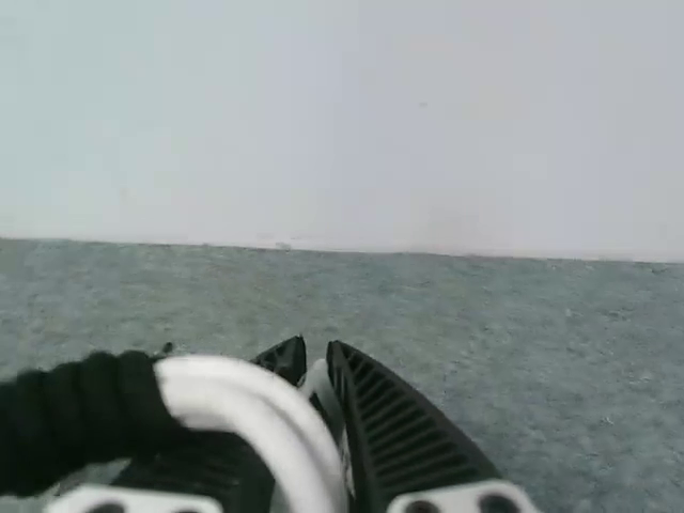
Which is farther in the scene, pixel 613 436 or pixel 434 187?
pixel 434 187

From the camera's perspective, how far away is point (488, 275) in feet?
1.320

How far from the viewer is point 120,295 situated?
1.169 feet

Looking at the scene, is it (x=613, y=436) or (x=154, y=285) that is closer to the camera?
(x=613, y=436)

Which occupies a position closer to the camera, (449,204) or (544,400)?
(544,400)

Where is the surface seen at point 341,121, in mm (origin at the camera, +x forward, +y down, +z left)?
(349, -98, 8)

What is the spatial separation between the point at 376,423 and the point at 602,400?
271mm

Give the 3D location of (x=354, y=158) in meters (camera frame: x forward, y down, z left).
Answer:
(0.366, -0.075, -0.002)

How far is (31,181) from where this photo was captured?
379mm

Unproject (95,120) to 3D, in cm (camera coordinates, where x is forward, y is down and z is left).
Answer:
(34.8, -9.9, 18.4)

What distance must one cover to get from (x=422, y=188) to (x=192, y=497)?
0.331 m

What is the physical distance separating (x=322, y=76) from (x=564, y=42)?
163 mm

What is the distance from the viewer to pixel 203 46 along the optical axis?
0.317m

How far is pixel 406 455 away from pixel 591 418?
261mm

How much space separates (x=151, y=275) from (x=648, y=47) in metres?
0.394

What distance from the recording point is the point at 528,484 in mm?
267

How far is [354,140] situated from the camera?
0.358 meters

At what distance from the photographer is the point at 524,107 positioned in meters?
0.343

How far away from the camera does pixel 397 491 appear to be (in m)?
0.082

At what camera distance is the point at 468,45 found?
0.319 meters

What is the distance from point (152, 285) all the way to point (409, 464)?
1.059 feet
